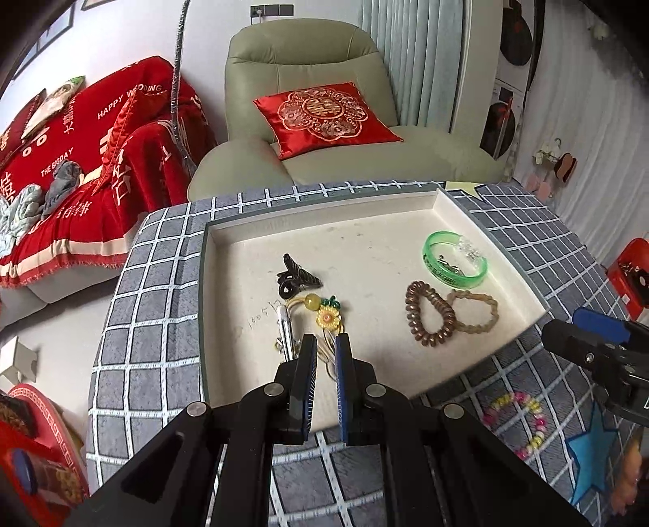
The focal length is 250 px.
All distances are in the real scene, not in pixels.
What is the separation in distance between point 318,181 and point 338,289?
1.398ft

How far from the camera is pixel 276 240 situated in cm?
26.1

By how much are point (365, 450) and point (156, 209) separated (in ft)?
2.571

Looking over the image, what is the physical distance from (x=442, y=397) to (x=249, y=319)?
0.163 metres

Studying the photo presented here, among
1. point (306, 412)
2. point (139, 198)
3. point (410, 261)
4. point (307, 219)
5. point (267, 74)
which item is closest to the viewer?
point (306, 412)

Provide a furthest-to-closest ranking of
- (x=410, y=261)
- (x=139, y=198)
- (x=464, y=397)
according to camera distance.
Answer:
(x=139, y=198) → (x=410, y=261) → (x=464, y=397)

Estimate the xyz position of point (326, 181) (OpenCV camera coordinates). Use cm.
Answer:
(-0.2, -22.8, 56.8)

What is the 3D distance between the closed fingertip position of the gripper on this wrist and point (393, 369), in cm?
7.1

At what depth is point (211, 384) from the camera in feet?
0.448

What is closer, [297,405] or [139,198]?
[297,405]

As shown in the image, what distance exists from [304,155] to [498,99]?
156.8 cm

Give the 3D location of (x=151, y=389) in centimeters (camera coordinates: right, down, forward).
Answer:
(-14.1, 9.0, 15.0)

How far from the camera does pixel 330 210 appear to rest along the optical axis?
27.0 cm

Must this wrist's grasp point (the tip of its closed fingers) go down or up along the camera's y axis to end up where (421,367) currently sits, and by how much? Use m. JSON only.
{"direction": "down", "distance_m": 0.033}

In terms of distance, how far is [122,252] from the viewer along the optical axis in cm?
62.1

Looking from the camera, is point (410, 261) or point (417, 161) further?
point (417, 161)

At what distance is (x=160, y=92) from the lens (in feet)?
2.232

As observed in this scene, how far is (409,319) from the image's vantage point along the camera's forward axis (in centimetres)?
19.0

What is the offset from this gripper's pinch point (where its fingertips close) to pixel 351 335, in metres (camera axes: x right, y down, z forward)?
(0.019, 0.010, 0.058)

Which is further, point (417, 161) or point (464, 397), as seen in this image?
point (417, 161)

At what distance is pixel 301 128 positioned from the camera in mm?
677

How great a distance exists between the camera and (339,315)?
189 mm

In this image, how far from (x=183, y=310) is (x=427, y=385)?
216 millimetres

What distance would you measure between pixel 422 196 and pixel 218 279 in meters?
0.259

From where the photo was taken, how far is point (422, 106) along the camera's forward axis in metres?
0.906

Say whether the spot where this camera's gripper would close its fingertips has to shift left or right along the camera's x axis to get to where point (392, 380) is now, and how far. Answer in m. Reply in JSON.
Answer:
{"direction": "right", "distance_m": 0.047}

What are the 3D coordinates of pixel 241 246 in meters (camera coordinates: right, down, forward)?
(-0.091, -0.033, 0.254)
